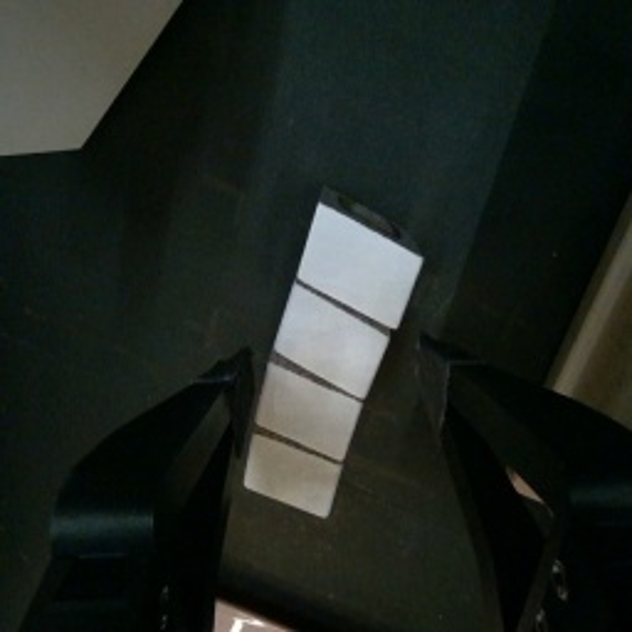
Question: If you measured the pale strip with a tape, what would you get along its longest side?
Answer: 3.7 cm

